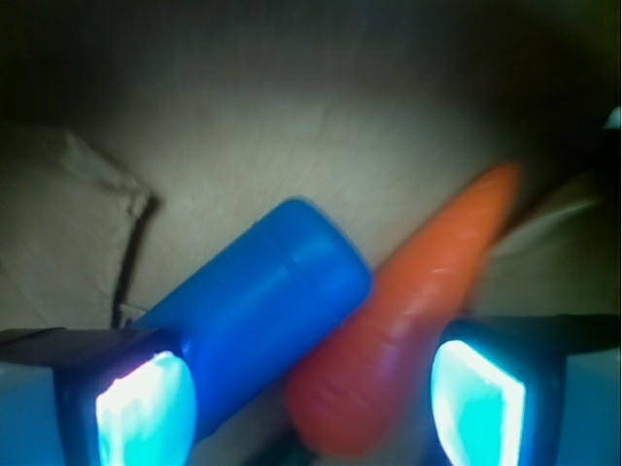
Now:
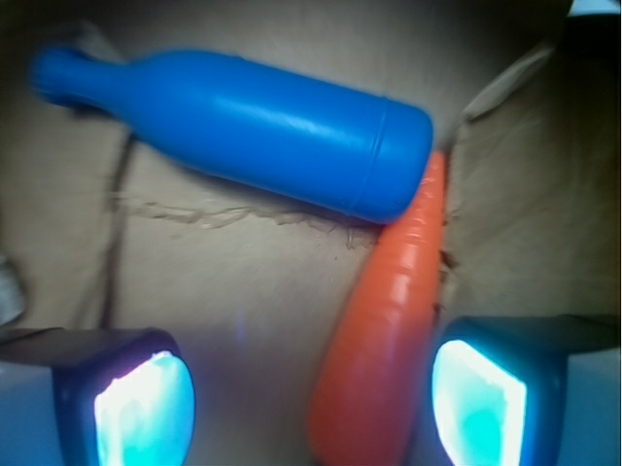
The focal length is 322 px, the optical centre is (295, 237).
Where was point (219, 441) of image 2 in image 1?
out of view
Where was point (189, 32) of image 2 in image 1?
[198, 131]
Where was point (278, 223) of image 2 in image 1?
hidden
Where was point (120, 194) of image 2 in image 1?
[123, 306]
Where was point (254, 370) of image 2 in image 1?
out of view
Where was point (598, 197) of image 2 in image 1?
[602, 314]
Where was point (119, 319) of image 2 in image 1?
hidden
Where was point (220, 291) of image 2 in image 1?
hidden
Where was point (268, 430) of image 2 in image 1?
out of view
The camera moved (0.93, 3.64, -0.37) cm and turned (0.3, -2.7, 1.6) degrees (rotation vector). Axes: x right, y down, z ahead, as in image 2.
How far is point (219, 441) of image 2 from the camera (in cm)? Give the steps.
In image 1: out of view, so can't triangulate
Estimated depth ≈ 10.2 cm
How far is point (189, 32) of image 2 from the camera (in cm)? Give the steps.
In image 1: (198, 131)
Lens distortion: too large to triangulate
Estimated depth ≈ 10.1 cm
